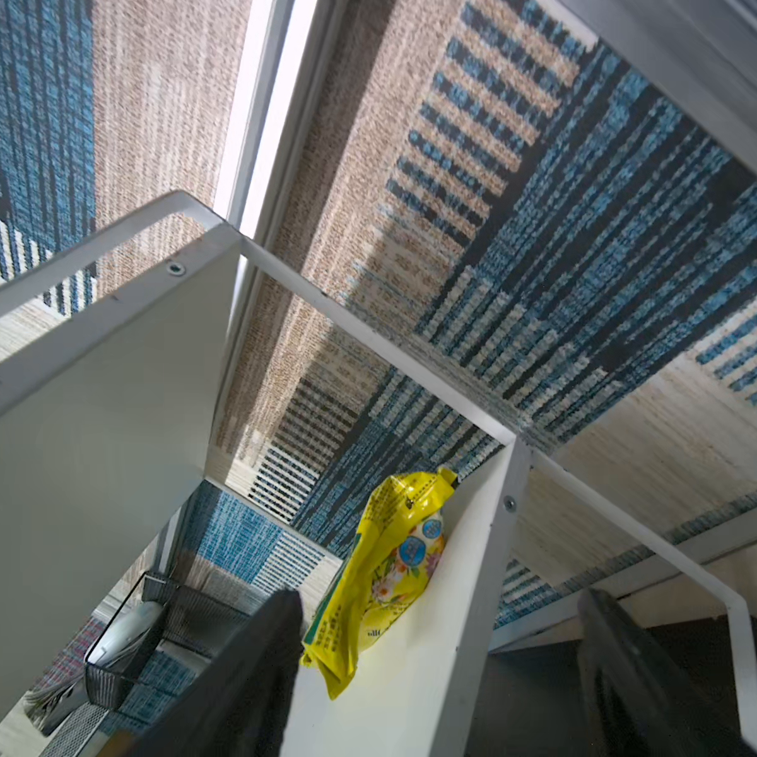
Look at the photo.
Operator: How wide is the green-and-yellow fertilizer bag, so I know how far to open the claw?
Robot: 0.040 m.
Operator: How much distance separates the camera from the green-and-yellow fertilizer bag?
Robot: 0.208 m.
